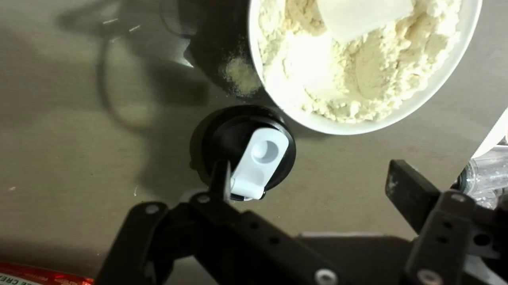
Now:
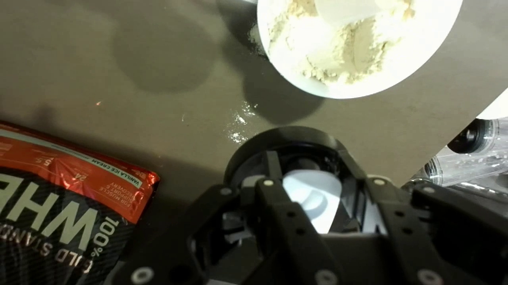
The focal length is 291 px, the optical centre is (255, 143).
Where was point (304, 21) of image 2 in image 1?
[303, 39]
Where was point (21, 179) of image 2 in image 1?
out of view
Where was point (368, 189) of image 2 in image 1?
on the gripper
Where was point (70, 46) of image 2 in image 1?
out of view
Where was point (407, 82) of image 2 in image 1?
[404, 119]
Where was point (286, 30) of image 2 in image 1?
[283, 49]
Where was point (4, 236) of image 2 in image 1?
out of view
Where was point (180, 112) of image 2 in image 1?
[131, 183]
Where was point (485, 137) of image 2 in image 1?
[466, 180]
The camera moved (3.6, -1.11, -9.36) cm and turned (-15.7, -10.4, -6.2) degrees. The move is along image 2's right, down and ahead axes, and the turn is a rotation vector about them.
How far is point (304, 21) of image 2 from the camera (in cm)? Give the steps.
Same point in image 1: (303, 39)
Lens distortion: small
Without the rotation = (303, 39) rotated by (15.7, 10.4, 6.2) degrees = (391, -63)
Parallax in x = 391 - 304 = 87 px
Pixels from centre = 391 - 255 = 136 px
Depth = (focal length * move right - pixels from centre * move ahead) / parallax = (291 * 3.6 - 136 * (-9.36)) / 87 = (1047.6 - (-1272.96)) / 87 = 2320.56 / 87 = 26.7 cm
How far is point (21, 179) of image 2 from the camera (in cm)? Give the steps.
Same point in image 1: out of view, so can't triangulate
Estimated depth ~ 39.1 cm
